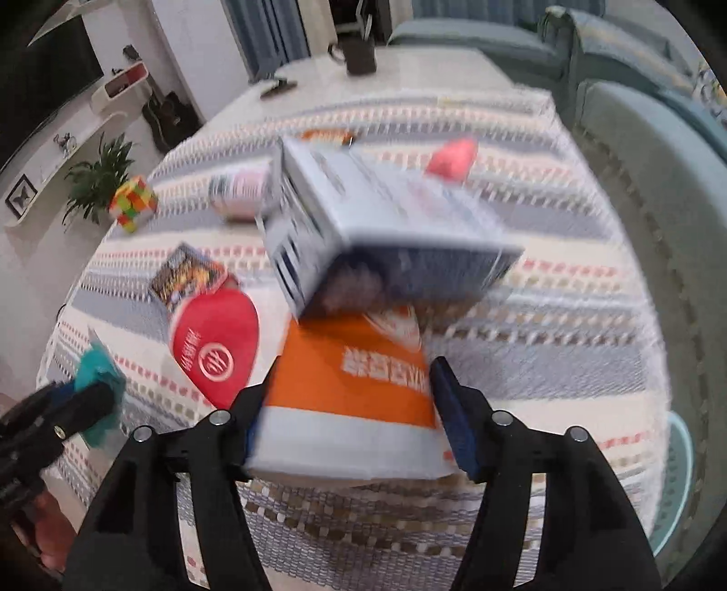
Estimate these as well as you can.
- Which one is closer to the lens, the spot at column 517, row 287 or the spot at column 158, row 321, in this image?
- The spot at column 517, row 287 is in front.
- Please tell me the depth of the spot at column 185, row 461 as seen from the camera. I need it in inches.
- Estimated at 2.3 inches.
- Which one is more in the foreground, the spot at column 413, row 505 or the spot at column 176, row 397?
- That would be the spot at column 413, row 505.
